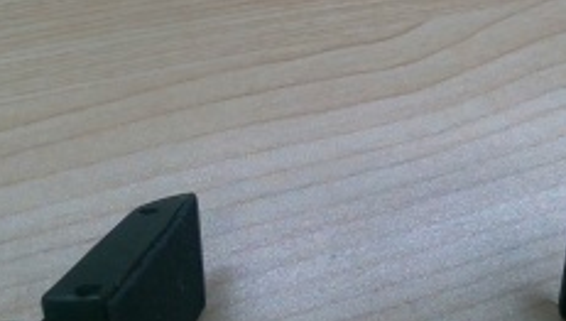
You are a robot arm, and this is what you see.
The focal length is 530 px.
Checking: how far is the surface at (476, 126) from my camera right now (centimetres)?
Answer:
Roughly 12.9 cm
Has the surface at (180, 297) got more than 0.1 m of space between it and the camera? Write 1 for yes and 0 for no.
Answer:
0
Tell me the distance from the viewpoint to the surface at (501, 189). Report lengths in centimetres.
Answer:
Roughly 12.0 cm
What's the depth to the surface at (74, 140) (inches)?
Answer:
Roughly 5.3 in
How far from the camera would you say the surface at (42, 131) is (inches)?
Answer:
Roughly 5.4 in
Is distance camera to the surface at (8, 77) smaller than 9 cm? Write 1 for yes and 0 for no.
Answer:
0
